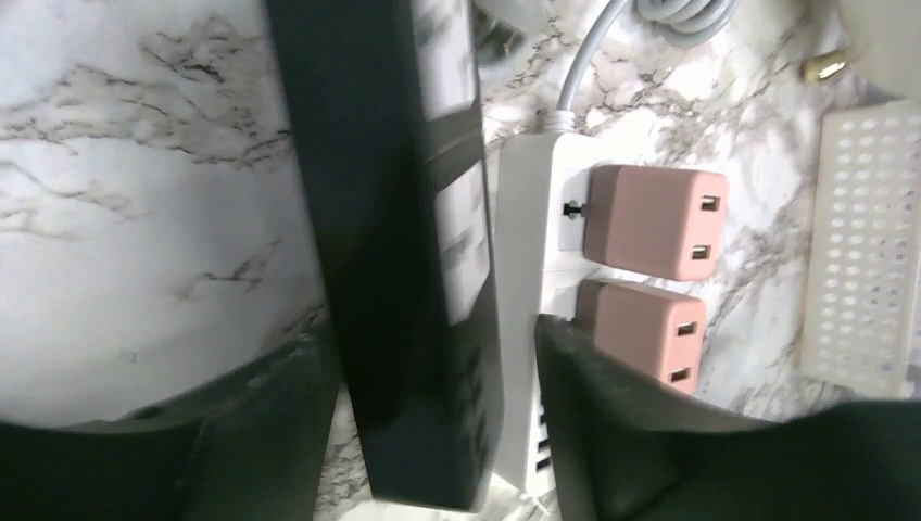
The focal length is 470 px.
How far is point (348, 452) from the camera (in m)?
0.181
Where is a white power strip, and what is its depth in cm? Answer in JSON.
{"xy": [547, 162], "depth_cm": 18.0}
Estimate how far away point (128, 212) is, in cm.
12.8
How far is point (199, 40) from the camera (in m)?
0.133
